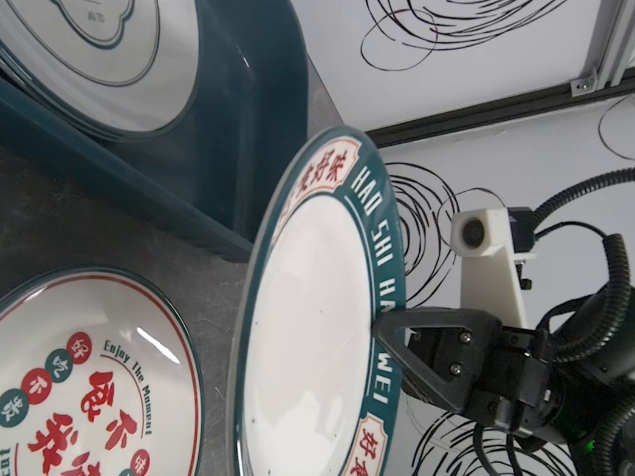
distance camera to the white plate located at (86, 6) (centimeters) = 24.2
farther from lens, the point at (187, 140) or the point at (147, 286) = point at (187, 140)
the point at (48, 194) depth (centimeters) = 22.1
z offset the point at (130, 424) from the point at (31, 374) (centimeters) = 5.9
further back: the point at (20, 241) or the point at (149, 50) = point at (149, 50)
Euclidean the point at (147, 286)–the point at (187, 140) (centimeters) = 14.3
